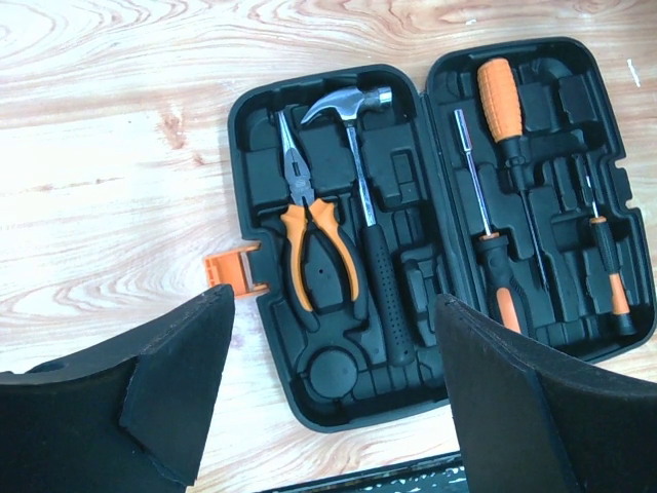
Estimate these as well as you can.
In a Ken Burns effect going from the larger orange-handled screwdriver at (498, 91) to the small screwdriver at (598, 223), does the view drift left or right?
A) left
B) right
B)
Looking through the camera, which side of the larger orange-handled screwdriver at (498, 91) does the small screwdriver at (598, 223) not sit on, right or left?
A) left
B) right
A)
